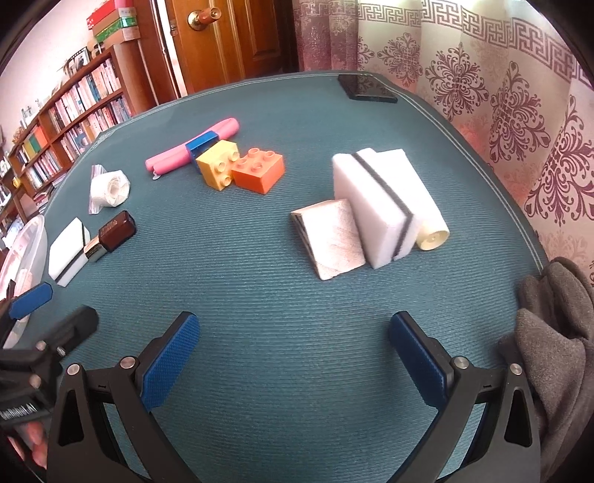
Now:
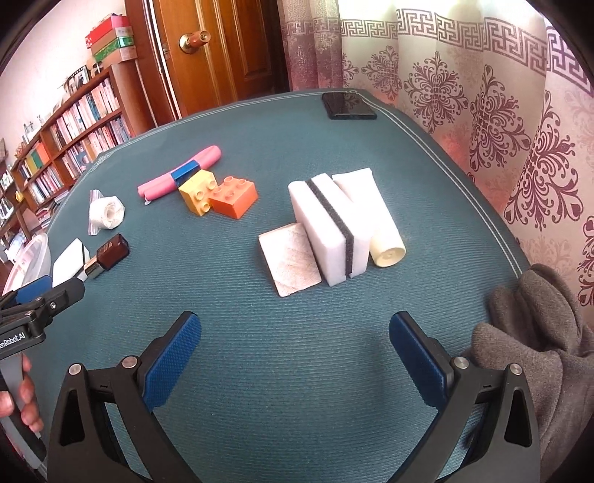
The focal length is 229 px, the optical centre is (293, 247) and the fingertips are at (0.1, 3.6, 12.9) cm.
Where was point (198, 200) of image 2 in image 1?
[219, 172]
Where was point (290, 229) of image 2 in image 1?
[336, 205]
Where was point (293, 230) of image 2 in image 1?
[339, 206]
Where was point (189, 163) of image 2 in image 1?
[206, 134]
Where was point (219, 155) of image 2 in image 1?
[237, 128]
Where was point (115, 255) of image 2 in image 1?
[120, 235]
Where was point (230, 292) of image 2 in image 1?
[261, 275]
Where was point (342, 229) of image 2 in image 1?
[400, 206]
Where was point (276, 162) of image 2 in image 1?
[299, 138]
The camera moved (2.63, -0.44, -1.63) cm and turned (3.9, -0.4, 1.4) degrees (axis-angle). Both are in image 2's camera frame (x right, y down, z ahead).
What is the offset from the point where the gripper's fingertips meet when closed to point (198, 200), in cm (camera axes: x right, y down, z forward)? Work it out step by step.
Match in image 1: (219, 172)
Lens distortion: too large to triangulate
Depth ≈ 19.1 cm
Right of the camera ≈ -8.5 cm
Down from the camera ≈ -4.3 cm
Offset = (right, down, depth) - fingertips = (-8.5, -4.3, 19.1) - (0.1, 3.6, 12.9) = (-8.6, -7.9, 6.2) cm
If I closed now, would that point be between the fingertips? no
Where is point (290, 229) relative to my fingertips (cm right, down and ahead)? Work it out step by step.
Match in image 1: (336, 205)
Lens distortion: small
Corrected for the turn = (336, 205) rotated by (-3.9, 0.4, -1.4) degrees = (336, 220)
Disparity in x = 336 - 290 = 46 px
Pixels from centre = 336 - 293 = 43 px
Depth = (focal length * move right - pixels from centre * move ahead) / disparity = (229 * 2.63 - 43 * (-1.63)) / 46 = (602.27 - (-70.09)) / 46 = 672.36 / 46 = 14.6 cm
Right of the camera = (x - centre x) * depth / focal length = (290 - 293) * 14.6 / 229 = -0.2 cm
Down from the camera = (y - centre y) * depth / focal length = (229 - 247) * 14.6 / 229 = -1.1 cm
Offset = (right, down, depth) - fingertips = (-0.2, -1.1, 14.6) - (0.1, 3.6, 12.9) = (-0.3, -4.7, 1.7) cm
If I closed now, would that point be between the fingertips? no
